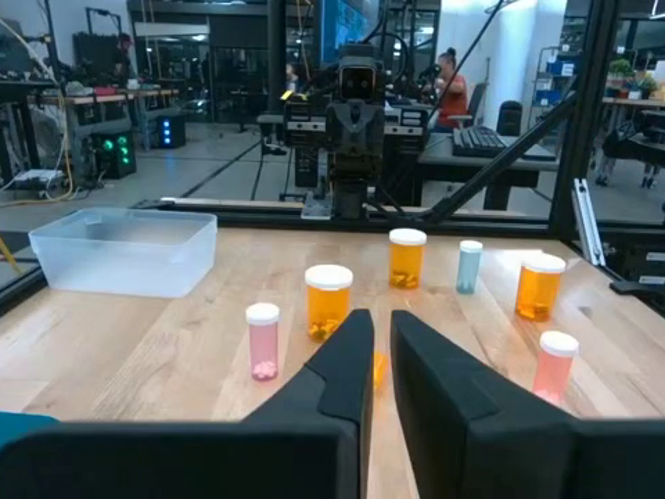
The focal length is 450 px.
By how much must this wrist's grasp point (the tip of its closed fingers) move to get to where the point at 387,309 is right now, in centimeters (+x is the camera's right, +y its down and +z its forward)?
(4.9, 4.7, 39.3)

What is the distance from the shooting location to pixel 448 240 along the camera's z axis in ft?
2.401

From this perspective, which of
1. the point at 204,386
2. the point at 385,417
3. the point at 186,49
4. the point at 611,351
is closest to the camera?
the point at 385,417

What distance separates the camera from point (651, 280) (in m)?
0.765

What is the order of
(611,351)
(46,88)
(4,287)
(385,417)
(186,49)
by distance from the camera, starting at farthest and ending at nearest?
(186,49), (46,88), (4,287), (611,351), (385,417)

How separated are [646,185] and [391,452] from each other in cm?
536.3

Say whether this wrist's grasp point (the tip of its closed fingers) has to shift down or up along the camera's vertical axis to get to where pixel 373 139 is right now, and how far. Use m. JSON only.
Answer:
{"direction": "up", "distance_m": 0.157}

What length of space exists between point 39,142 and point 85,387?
14.396 ft

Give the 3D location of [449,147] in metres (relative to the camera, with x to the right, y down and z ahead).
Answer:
(0.314, -0.273, 1.199)

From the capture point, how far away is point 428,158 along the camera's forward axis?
1079 millimetres

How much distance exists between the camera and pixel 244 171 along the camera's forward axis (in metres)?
4.549

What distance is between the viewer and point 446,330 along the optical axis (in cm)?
46.2

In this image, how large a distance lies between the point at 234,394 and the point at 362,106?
370 millimetres

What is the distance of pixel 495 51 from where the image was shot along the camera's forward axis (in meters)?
4.157

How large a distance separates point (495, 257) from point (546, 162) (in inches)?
16.59

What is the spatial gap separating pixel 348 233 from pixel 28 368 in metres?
0.480

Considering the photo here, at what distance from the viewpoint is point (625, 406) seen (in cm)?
35.4

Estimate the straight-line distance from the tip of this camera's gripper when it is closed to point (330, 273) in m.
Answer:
0.319

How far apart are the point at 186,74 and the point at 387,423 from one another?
5442 millimetres

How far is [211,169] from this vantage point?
4.770 m

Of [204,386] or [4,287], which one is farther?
[4,287]

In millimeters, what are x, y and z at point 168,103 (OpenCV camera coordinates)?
(-1883, -1677, 5184)

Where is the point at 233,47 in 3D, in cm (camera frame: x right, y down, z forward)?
(-111.7, -227.5, 508.8)

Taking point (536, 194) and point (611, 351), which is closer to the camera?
point (611, 351)

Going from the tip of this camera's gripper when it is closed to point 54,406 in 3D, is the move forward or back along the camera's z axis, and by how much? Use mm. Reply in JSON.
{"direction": "forward", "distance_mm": 230}

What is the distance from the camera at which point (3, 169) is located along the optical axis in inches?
148.96

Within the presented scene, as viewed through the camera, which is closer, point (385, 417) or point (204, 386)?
point (385, 417)
